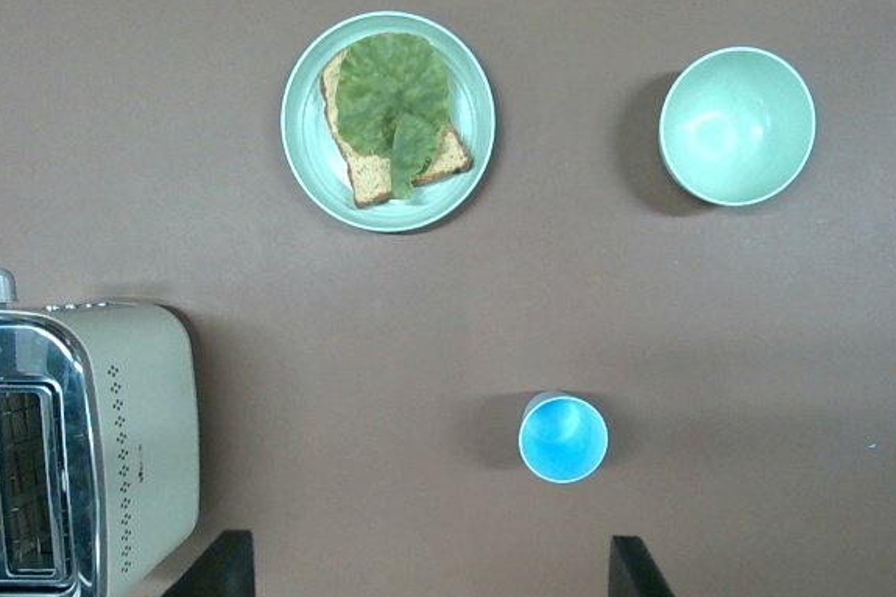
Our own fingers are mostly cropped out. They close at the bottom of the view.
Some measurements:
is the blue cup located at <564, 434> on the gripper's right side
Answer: Yes.
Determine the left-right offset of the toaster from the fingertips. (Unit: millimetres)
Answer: Left by 275mm.
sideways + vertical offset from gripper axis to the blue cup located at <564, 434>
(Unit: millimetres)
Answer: Right by 102mm, down by 67mm.
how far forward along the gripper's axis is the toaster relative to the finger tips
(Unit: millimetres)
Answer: 273mm.
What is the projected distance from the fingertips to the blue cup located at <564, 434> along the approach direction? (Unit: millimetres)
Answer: 425mm.
